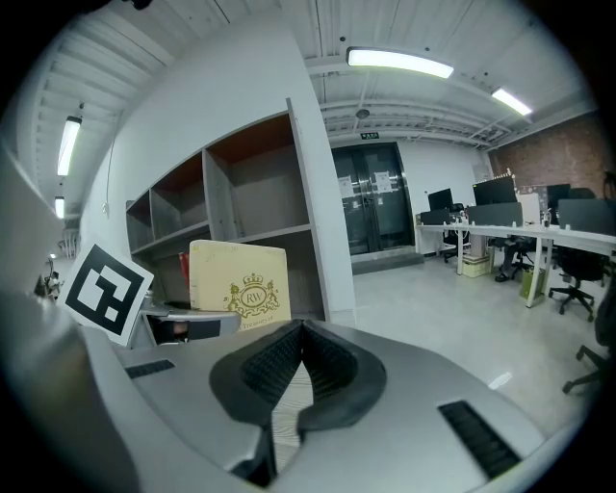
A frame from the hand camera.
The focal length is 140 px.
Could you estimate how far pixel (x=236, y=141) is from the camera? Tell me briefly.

Approximately 0.31 m.

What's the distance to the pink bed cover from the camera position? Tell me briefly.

I'd need a view that shows the pink bed cover, and this one doesn't.

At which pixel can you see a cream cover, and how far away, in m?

(x=241, y=280), 0.18 m

